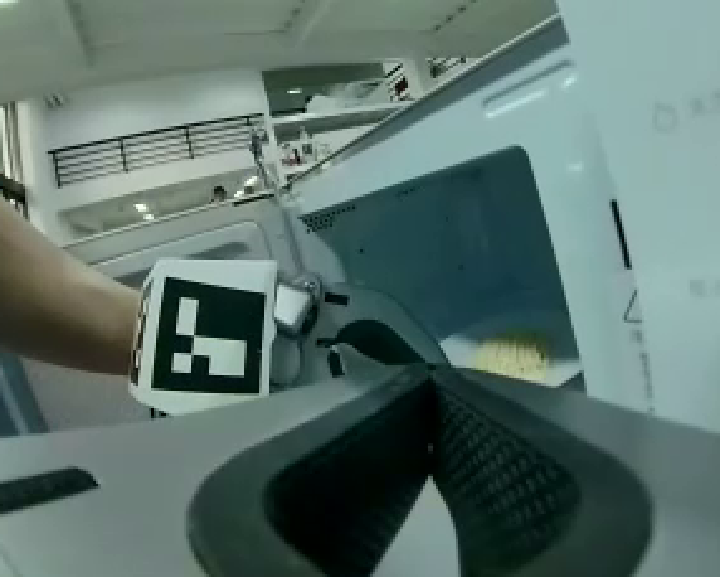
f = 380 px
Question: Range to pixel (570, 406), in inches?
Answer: ~3.2 inches

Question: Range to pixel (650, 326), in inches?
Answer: ~2.7 inches

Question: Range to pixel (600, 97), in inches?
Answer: ~2.2 inches

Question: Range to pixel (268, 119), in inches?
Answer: ~111.7 inches

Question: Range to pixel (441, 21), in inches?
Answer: ~131.7 inches

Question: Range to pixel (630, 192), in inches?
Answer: ~2.4 inches

